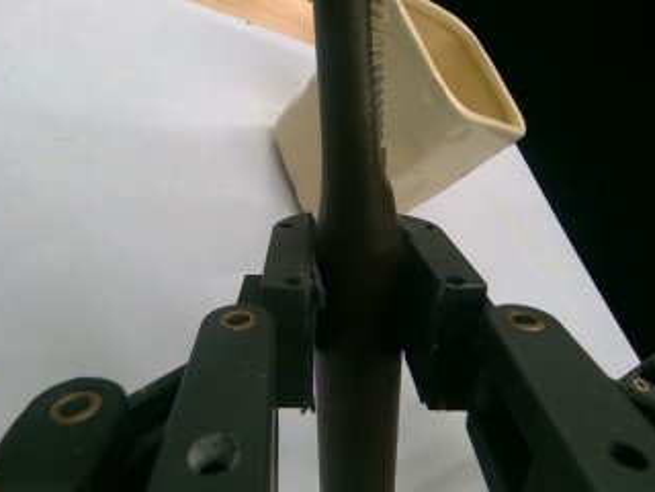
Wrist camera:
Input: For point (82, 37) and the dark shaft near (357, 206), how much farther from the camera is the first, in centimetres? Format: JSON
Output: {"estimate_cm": 13.6}
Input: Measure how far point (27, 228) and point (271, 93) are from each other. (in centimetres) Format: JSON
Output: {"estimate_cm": 18.5}
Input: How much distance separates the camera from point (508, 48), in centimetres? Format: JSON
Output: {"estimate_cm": 122.1}
